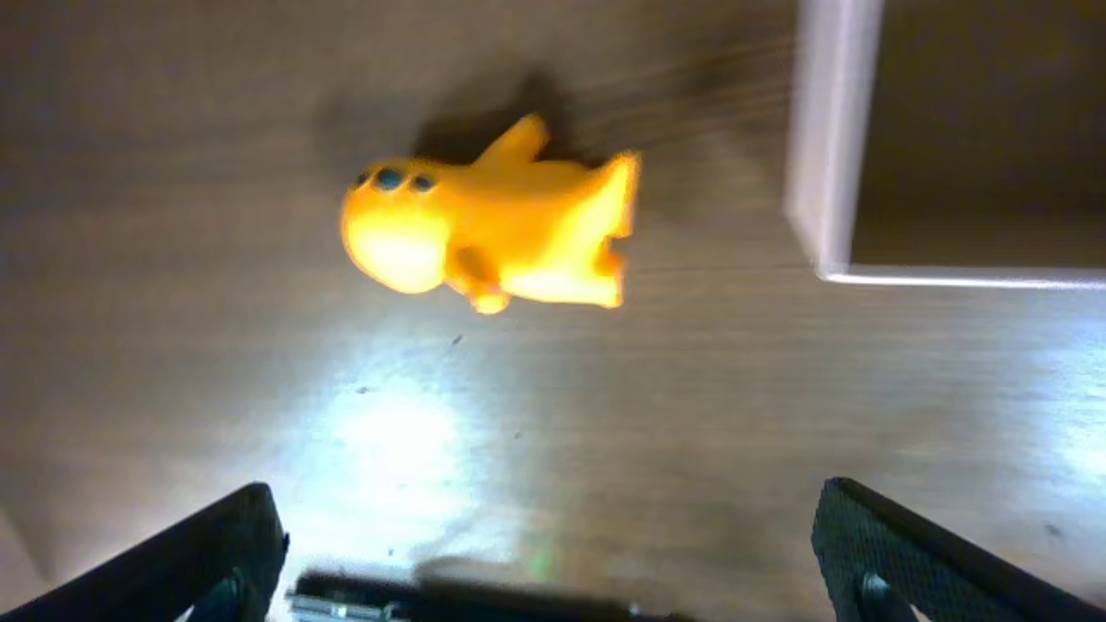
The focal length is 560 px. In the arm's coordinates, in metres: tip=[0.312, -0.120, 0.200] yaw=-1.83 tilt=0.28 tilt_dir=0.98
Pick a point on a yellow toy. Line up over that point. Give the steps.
Yellow toy: pixel (496, 227)
Where the gripper would land: (663, 237)
Offset right in the image ≈ -0.066 m
Offset up in the image ≈ 0.014 m
Image right, in the arm's axes = (cos(yaw), sin(yaw)) = (cos(-1.83), sin(-1.83)) = (-0.256, -0.967)
Image up, in the arm's axes = (-sin(yaw), cos(yaw)) = (0.967, -0.256)
Move = offset right × image right + offset up × image up = -0.066 × (-0.256, -0.967) + 0.014 × (0.967, -0.256) = (0.030, 0.060) m
Target = tip + move = (0.312, -0.120) + (0.030, 0.060) = (0.342, -0.060) m
Distance to move = √(0.030² + 0.060²) = 0.067 m
Already lined up (within 0.02 m)? 0.067 ≥ 0.02, so no
